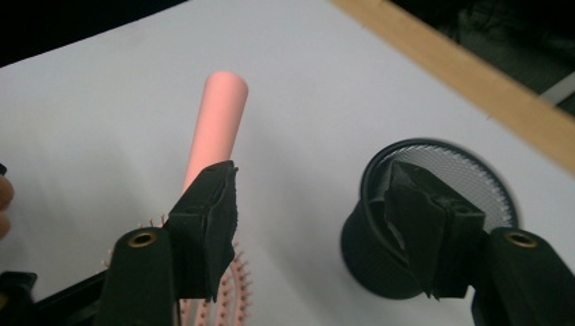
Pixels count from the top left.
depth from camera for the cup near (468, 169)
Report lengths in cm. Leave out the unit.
18.6
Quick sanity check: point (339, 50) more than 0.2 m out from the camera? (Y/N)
Y
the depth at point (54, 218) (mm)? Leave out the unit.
266
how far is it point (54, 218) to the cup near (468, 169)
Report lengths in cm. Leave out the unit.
34.0
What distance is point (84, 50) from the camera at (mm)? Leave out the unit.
382
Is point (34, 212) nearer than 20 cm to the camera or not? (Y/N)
N
